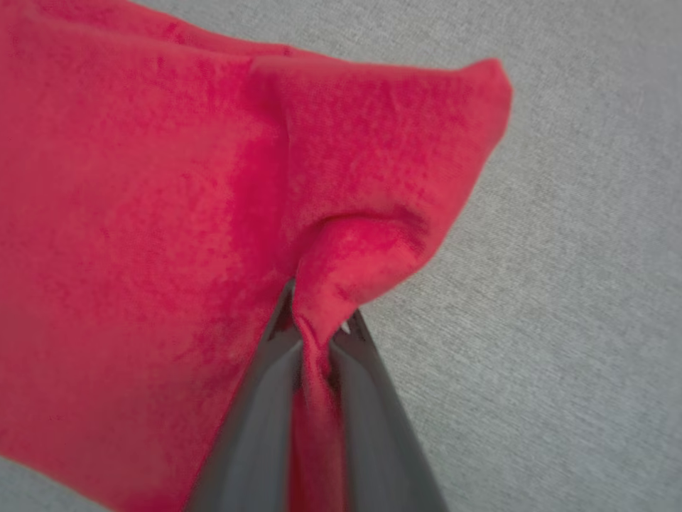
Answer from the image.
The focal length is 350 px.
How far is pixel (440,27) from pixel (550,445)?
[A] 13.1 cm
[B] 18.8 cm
[B]
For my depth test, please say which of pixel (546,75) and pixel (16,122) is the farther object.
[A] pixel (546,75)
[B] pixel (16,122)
[A]
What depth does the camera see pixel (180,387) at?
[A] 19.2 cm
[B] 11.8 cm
[B]
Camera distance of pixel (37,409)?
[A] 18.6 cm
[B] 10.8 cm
[B]
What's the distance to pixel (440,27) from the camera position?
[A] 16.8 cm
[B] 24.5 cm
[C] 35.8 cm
[A]
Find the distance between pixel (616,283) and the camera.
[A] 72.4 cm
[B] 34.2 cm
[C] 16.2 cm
[C]
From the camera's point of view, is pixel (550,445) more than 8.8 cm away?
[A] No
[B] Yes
[B]
